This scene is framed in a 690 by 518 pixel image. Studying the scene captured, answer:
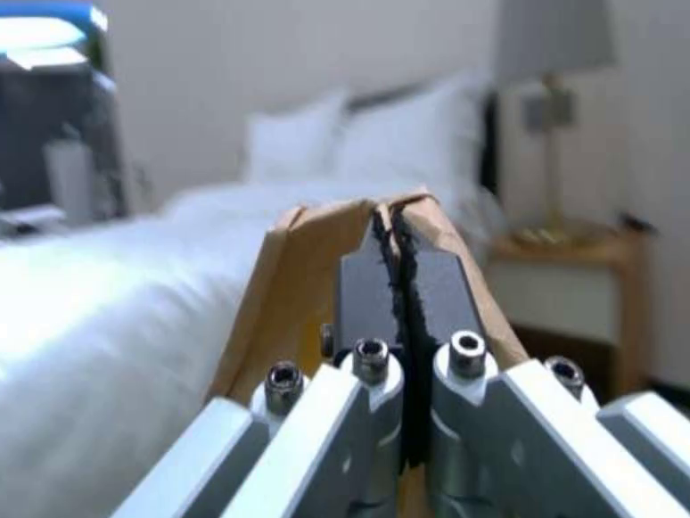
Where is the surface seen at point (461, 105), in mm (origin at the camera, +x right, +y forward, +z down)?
(410, 1507, -406)

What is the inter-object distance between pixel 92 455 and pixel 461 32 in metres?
1.499

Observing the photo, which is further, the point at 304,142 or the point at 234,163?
the point at 234,163

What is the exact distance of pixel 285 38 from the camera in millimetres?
2180

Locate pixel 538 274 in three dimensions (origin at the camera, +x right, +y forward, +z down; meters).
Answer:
(0.505, 1.118, 0.029)

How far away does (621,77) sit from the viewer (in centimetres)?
125.9

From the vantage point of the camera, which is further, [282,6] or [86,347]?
[282,6]

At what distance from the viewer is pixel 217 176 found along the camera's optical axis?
2.786 meters

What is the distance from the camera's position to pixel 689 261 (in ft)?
3.930

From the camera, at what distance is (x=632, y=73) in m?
1.237

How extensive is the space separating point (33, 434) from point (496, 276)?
105.5 cm

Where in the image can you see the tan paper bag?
[295,299]

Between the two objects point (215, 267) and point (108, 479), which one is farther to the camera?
point (215, 267)

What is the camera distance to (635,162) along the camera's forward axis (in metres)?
1.262

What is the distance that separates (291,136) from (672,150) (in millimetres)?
1449

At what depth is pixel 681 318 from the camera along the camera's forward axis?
1.231 m

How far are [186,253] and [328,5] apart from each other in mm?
1404

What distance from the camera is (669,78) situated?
3.849 ft
